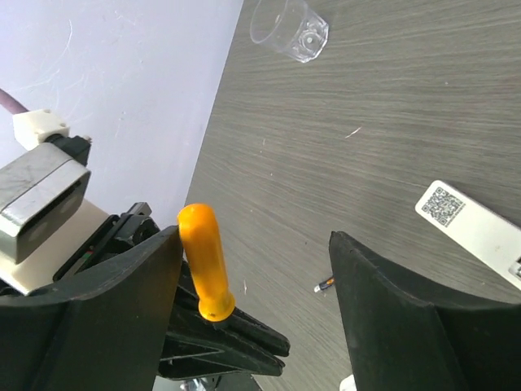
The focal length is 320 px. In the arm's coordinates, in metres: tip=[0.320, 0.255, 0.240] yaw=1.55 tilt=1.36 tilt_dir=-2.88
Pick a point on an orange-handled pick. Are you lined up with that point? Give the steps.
Orange-handled pick: at (199, 235)
Where the gripper would land if lowered straight down: (456, 269)
Error right in the image: about 0.007 m (as if seen from straight overhead; perspective puts the point's pixel left of the landing spot)
Error up in the image: about -0.007 m (as if seen from straight overhead; perspective puts the point's pixel above the landing spot)
Image right, in the arm's axes = (cos(yaw), sin(yaw)) = (cos(1.55), sin(1.55)) = (0.021, 1.000)
Image up, in the arm's axes = (-sin(yaw), cos(yaw)) = (-1.000, 0.021)
Move = error right * image right + error up * image up = 0.007 * (0.021, 1.000) + (-0.007) * (-1.000, 0.021) = (0.007, 0.007) m
Target = tip + move = (0.320, 0.255) + (0.007, 0.007) = (0.327, 0.262) m
Distance to move = sqrt(0.007^2 + 0.007^2) = 0.010 m
Lined up (within 0.02 m)? 0.010 < 0.02, so yes
